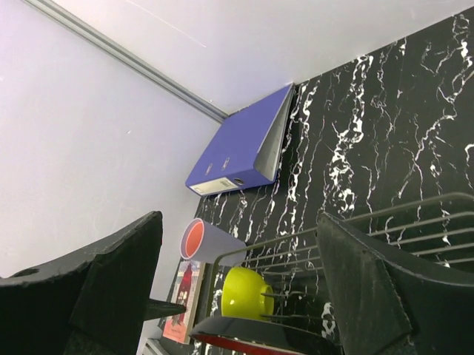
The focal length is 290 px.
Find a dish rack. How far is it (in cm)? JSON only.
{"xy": [432, 228], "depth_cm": 37.4}
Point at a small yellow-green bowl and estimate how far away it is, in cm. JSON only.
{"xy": [242, 299], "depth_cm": 44.2}
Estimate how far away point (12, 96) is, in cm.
67.6
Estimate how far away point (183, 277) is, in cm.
79.5
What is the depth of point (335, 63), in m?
0.66
